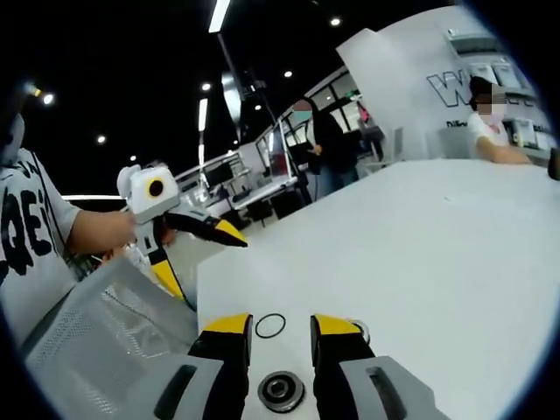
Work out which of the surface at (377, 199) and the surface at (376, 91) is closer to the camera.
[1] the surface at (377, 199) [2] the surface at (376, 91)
[1]
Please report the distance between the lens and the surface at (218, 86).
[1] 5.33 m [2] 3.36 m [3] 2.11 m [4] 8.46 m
[3]
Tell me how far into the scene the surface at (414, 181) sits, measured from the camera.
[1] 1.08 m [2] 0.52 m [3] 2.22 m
[2]
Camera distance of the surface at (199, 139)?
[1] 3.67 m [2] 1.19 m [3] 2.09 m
[1]
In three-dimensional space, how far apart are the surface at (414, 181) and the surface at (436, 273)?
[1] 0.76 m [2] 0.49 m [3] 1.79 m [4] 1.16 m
[2]
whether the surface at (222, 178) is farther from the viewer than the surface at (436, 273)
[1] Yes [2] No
[1]
